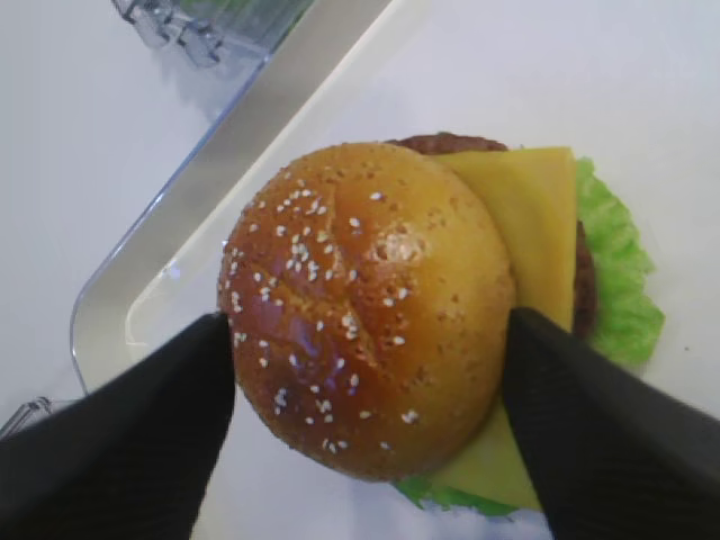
What's the range from the camera to the surface at 435,198?
119 mm
What's the range from the camera to the surface at 288,363?
117 mm
What's the range from the camera to the surface at 104,81?
322 mm
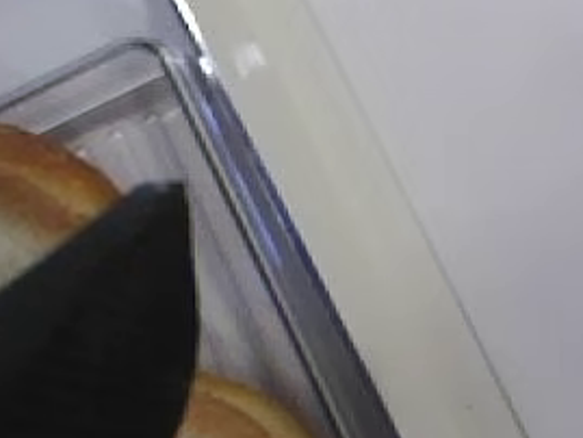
What's the range from the camera to the surface at 1,395?
80 mm
What's the range from the camera to the surface at 462,269?
291 mm
What's the range from the camera to the surface at 540,267?
286 mm
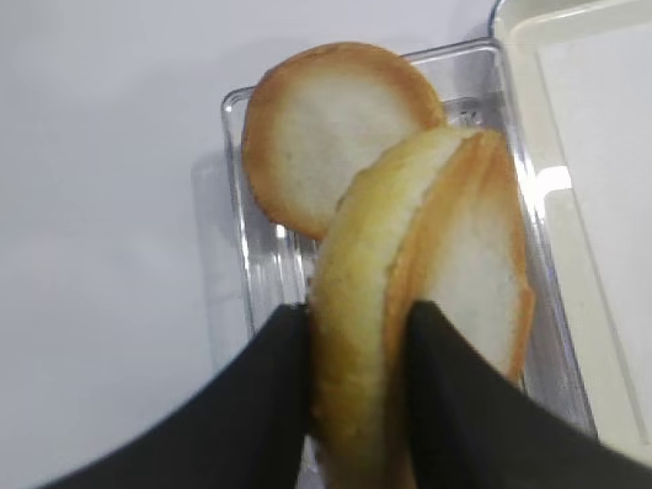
What's the range from the camera to the surface at 555,393?
278 mm
What's the range from the camera to the surface at 362,290?
106 mm
What's the range from the camera to the surface at 188,367?
323 mm
